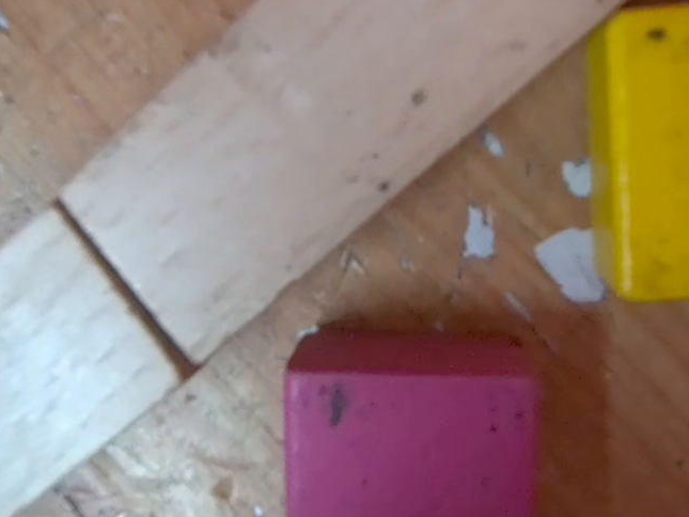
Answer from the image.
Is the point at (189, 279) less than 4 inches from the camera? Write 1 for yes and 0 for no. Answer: 1
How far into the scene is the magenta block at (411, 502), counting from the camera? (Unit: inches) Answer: 3.2 inches
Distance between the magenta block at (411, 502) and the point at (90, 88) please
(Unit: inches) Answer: 2.5 inches
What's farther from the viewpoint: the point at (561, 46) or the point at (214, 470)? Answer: the point at (214, 470)
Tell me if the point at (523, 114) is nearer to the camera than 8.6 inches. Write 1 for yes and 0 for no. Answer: 1
